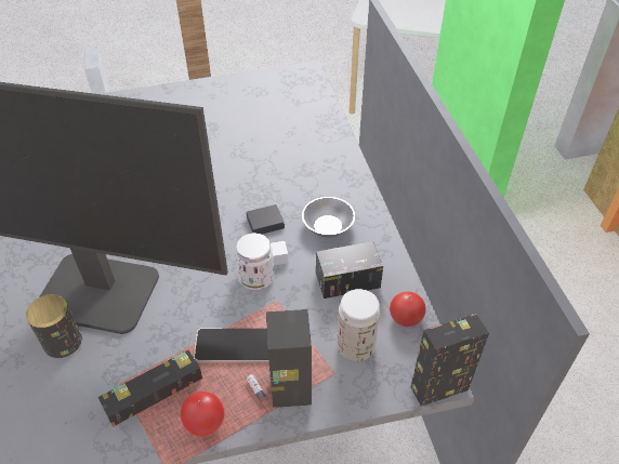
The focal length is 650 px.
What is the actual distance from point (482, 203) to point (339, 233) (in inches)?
11.52

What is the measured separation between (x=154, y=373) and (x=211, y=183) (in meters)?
0.378

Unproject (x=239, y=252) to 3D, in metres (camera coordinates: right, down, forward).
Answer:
(-0.135, 0.040, 1.256)

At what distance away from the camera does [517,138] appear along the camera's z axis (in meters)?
2.265

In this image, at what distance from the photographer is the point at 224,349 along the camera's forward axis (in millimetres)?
1209

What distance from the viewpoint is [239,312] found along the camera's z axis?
1.281 metres

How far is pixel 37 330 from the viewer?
1.138 m

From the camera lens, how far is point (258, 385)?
1152 mm

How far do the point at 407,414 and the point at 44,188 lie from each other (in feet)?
2.432

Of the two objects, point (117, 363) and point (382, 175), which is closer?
point (117, 363)

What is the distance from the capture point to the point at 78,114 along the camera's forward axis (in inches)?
37.60

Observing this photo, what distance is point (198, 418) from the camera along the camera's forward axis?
1055 millimetres

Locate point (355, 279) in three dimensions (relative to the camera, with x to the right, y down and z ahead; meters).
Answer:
(0.090, 0.094, 1.281)

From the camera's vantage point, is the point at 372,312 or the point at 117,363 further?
the point at 117,363

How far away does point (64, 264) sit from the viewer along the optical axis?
1.353 metres

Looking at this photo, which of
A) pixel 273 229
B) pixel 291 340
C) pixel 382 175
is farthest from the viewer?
pixel 382 175

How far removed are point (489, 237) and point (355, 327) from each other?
1.215 feet
